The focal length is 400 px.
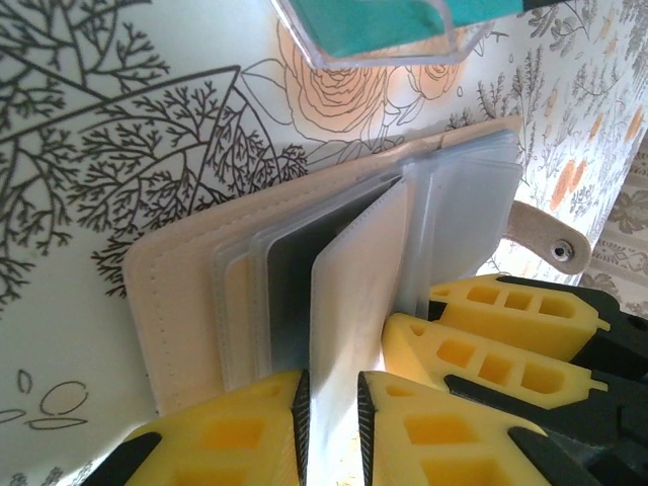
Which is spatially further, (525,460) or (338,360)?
(338,360)

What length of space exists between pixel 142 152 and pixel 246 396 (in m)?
0.048

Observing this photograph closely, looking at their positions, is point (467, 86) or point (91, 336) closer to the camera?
point (91, 336)

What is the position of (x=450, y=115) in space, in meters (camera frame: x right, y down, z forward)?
(0.041, -0.043, 0.133)

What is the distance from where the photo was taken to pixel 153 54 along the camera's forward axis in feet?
0.198

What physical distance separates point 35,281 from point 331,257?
55 mm

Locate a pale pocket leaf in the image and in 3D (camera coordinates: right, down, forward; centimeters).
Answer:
[354,274], at (0.7, 0.8, 10.4)

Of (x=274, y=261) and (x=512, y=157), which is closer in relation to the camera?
(x=274, y=261)

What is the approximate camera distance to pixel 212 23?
0.213 ft

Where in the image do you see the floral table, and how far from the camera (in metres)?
(90,152), 0.059 metres

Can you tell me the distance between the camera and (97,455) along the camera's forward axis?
3.18 inches

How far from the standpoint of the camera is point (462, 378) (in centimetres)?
10.8

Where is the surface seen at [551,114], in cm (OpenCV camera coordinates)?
(12.0, -6.9, 20.9)

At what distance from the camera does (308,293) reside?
0.097 metres

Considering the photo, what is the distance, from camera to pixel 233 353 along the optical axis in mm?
85

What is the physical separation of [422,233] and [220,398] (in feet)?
0.258

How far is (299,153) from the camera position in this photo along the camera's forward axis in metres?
0.090

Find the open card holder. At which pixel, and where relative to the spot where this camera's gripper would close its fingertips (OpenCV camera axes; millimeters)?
(172, 294), offset (-31, -25, -20)

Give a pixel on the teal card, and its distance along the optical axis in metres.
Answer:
(385, 20), 0.067 metres

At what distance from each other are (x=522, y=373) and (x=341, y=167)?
74 mm

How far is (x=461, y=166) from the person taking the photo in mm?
131

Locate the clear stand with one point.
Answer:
(376, 55)
